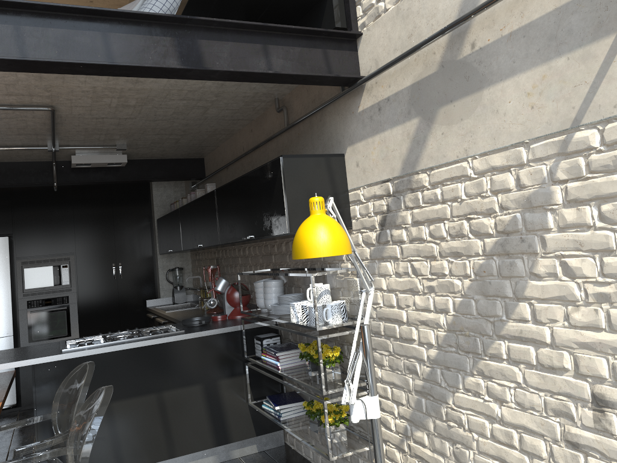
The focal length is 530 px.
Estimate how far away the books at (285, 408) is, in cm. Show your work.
Edge pixels: (261, 406), (304, 408)
True span: about 27.7 cm
Apparent span = sqrt((304 - 261)^2 + (408 - 406)^2) = 43 px
Distance = focal length * true span / apparent span = 530 * 27.7 / 43 = 341.4 cm
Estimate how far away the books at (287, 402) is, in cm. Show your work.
Edge pixels: (268, 403), (303, 398)
True span: about 23.1 cm
Apparent span = sqrt((303 - 268)^2 + (403 - 398)^2) = 35 px
Distance = focal length * true span / apparent span = 530 * 23.1 / 35 = 349.8 cm
